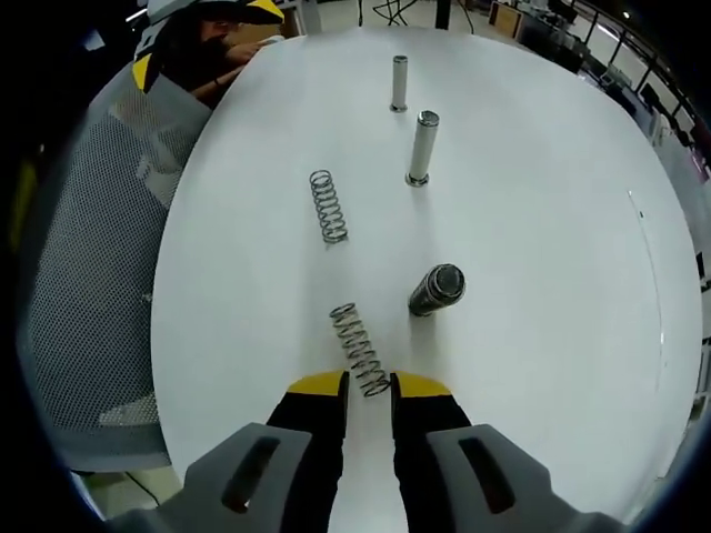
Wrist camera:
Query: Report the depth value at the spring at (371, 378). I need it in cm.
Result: 12.1
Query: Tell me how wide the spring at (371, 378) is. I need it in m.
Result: 0.016
